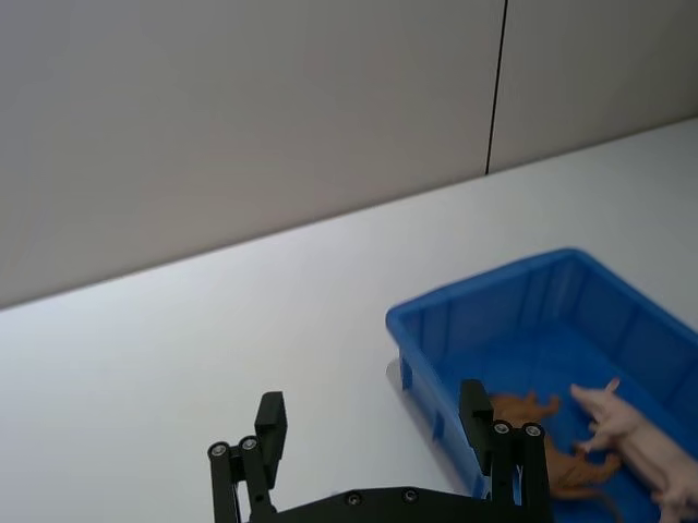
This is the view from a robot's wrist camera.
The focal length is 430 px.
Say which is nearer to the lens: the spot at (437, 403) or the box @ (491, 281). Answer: The spot at (437, 403).
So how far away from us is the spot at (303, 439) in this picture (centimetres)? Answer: 31.4 centimetres.
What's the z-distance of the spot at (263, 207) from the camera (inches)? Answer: 20.2 inches.
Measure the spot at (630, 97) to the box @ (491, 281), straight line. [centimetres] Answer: 50.7 centimetres.
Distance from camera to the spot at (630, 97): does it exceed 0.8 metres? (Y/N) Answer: N.
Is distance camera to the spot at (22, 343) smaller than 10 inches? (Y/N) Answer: N.
